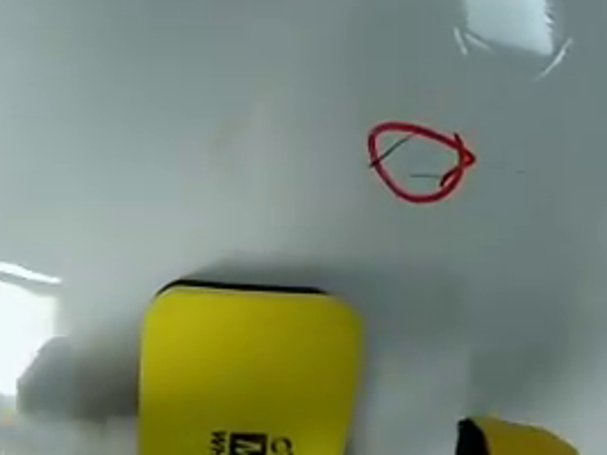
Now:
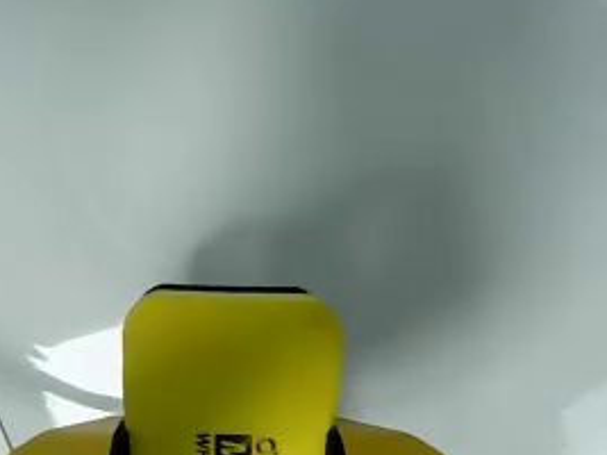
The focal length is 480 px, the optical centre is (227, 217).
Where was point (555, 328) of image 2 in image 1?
out of view
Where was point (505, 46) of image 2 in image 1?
[59, 1]
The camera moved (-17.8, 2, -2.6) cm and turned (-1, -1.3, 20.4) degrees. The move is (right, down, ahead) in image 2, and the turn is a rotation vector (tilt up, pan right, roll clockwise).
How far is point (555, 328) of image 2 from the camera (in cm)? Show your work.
Same point in image 1: out of view, so can't triangulate
Depth ≈ 15.3 cm
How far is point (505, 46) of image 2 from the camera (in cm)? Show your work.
Same point in image 1: (59, 1)
Lens distortion: too large to triangulate
Depth ≈ 15.7 cm
